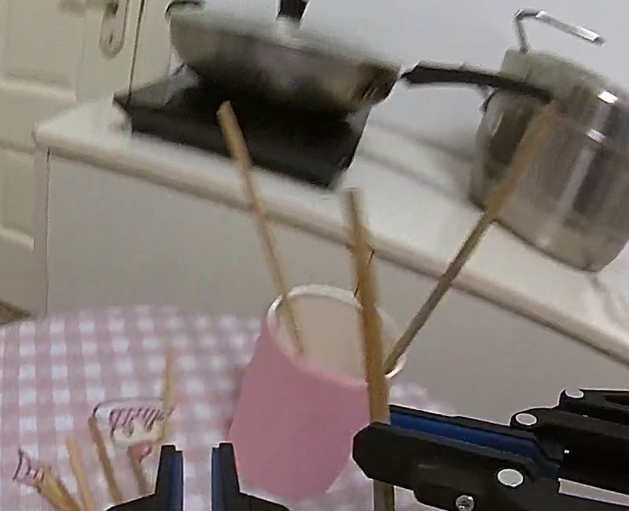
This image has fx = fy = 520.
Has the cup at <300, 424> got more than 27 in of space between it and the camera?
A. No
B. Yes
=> A.
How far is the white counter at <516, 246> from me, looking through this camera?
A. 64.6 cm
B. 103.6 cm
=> A.
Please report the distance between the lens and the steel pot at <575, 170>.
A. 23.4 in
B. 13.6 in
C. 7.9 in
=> A.
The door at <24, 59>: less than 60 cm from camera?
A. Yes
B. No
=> B.
